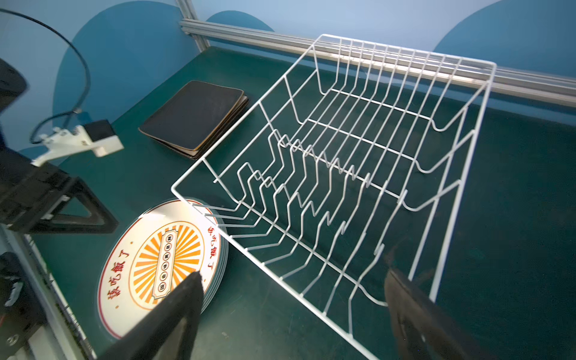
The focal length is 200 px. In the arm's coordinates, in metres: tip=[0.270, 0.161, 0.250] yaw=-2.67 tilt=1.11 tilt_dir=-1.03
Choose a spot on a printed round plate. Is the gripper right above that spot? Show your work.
Printed round plate: at (171, 244)
Going straight down, the gripper lands at: (306, 302)
Gap right in the picture ≈ -0.240 m
Gap up in the picture ≈ 0.092 m
Picture right, in the arm's axes = (cos(yaw), sin(yaw)) = (cos(-2.67), sin(-2.67)) = (-0.891, -0.454)
Picture up, in the arm's axes = (-sin(yaw), cos(yaw)) = (0.454, -0.891)
Move = gap right × picture right + gap up × picture up = -0.240 × (-0.891, -0.454) + 0.092 × (0.454, -0.891) = (0.256, 0.027) m
Goal = tip + move = (0.270, 0.161) + (0.256, 0.027) = (0.526, 0.188) m
Length of the move = √(0.256² + 0.027²) = 0.257 m
Lined up (within 0.02 m)? 0.257 ≥ 0.02, so no
